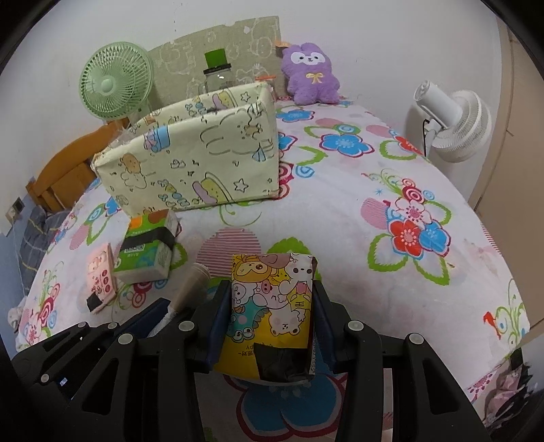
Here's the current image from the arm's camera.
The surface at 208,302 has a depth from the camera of 3.7 in.
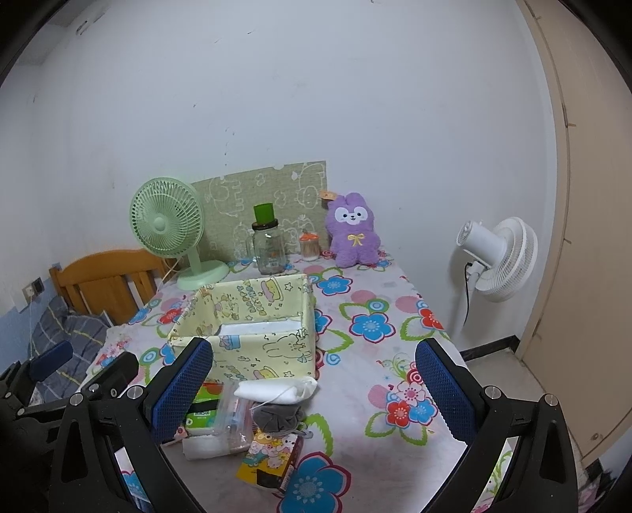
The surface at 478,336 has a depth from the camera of 39.8 in.
